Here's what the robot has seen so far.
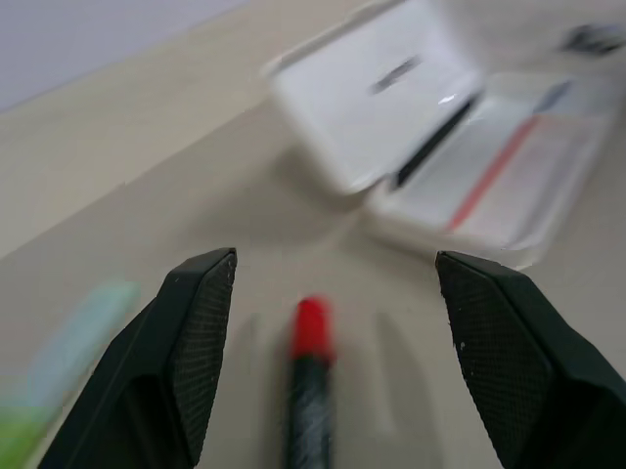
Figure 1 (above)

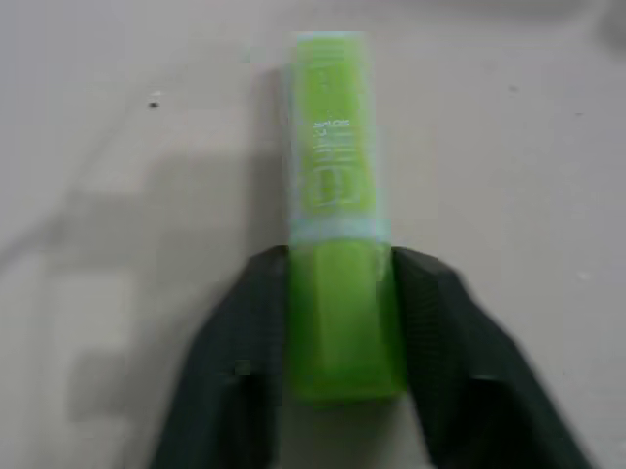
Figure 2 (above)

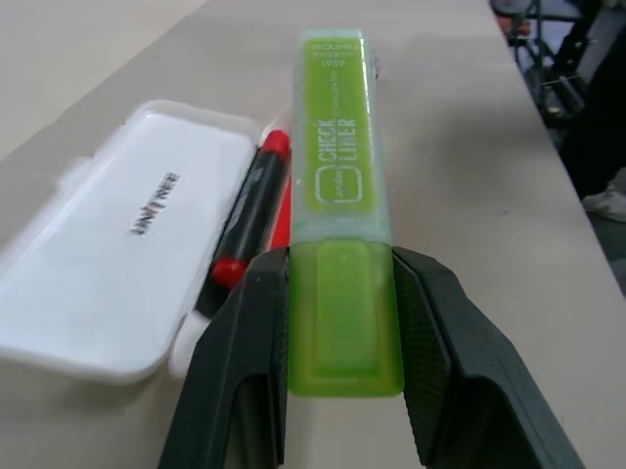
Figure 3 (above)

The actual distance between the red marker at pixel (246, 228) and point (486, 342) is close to 0.147 m.
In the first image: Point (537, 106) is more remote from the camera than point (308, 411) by 0.157 m.
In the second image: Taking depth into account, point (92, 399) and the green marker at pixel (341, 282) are 0.069 m apart.
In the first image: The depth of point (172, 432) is 0.064 m.
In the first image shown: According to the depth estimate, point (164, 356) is 0.060 m from the camera.
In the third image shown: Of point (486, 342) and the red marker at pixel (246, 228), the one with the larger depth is the red marker at pixel (246, 228).
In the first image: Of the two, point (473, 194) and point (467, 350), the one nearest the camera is point (467, 350).
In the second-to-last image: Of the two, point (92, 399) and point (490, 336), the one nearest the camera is point (490, 336).
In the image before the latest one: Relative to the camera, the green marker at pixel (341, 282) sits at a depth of 0.088 m.
